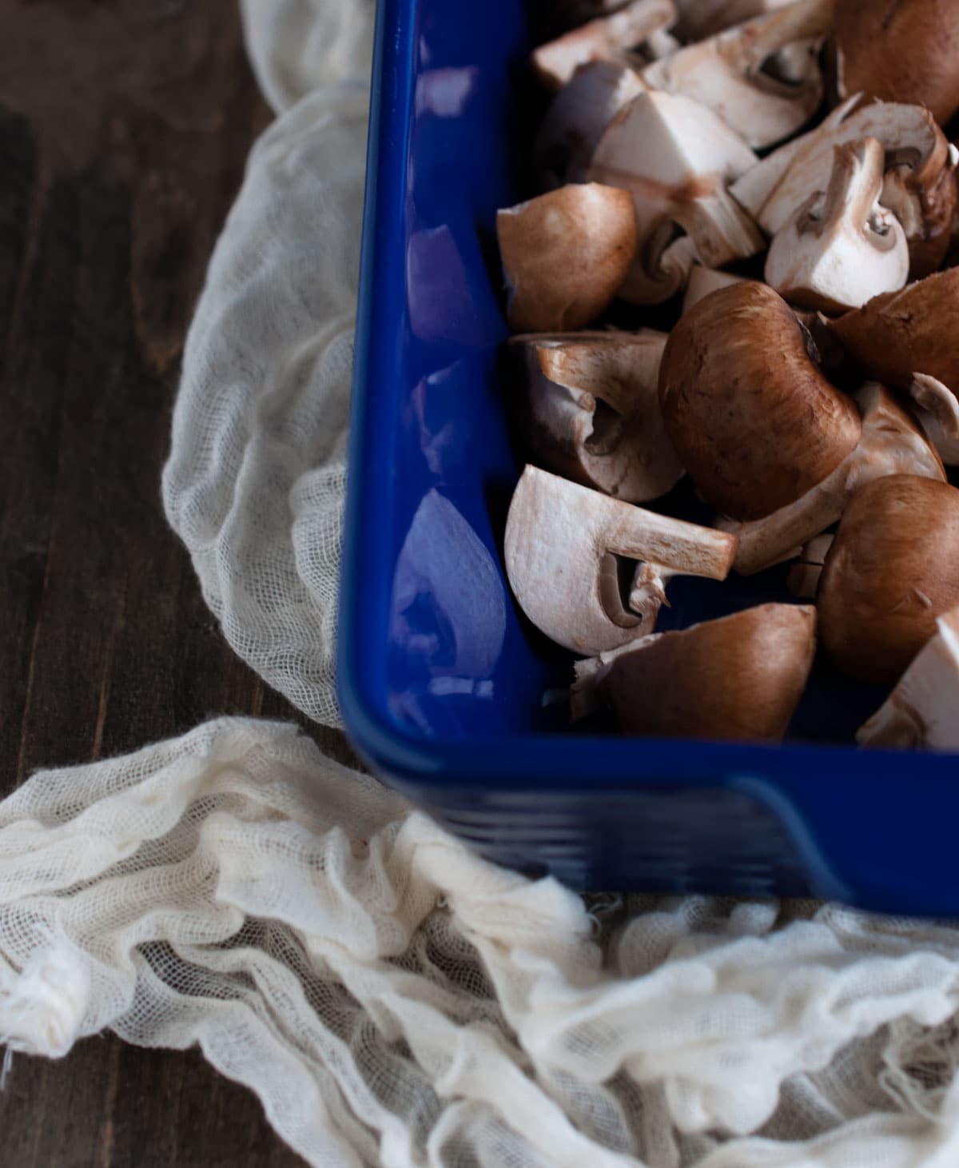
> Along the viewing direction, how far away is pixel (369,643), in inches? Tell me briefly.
12.5 inches.
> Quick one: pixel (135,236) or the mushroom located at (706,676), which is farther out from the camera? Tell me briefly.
Farther: pixel (135,236)
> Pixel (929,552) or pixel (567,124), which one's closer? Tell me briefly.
The closer one is pixel (929,552).
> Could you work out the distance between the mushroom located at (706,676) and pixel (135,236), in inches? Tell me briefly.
Approximately 8.0 inches.
